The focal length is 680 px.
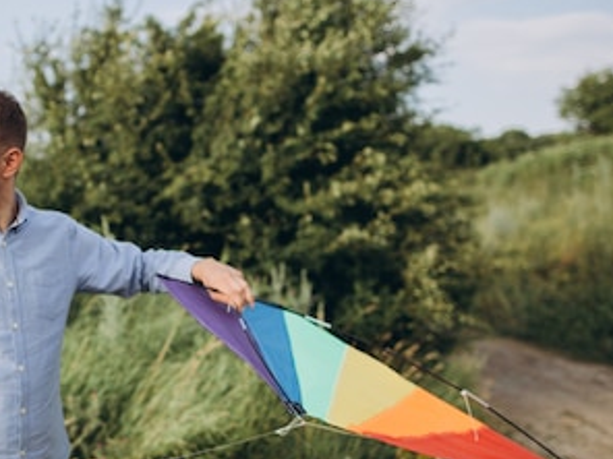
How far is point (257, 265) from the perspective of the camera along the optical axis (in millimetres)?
6446

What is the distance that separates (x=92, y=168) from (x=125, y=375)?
276 centimetres

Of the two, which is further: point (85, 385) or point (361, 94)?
point (361, 94)

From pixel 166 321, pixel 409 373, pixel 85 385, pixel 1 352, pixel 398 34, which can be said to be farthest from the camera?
pixel 398 34

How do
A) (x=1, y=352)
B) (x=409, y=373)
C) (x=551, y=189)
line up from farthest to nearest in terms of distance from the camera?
1. (x=551, y=189)
2. (x=409, y=373)
3. (x=1, y=352)

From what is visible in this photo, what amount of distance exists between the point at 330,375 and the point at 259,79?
4403 mm

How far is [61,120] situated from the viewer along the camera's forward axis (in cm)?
671

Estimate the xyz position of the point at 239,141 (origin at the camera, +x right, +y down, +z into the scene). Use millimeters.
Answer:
(-634, -816, 6241)

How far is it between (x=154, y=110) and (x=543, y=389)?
5.38m

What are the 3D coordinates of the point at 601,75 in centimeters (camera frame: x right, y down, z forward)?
(1229, -663, 3168)

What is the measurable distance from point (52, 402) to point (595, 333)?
31.0ft

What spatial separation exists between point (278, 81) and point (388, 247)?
1929 mm

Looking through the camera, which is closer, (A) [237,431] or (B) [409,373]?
(A) [237,431]

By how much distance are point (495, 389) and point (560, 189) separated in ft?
33.9

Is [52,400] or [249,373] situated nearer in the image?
[52,400]

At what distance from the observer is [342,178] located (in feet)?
22.1

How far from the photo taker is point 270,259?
6392 millimetres

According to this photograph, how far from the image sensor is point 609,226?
11969 millimetres

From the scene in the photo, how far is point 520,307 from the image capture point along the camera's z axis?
11.6 m

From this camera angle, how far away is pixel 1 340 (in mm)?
1814

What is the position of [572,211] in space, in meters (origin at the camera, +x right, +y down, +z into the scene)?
(4.80, -0.34, 13.68)

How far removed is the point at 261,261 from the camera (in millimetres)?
6338

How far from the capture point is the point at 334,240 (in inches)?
253
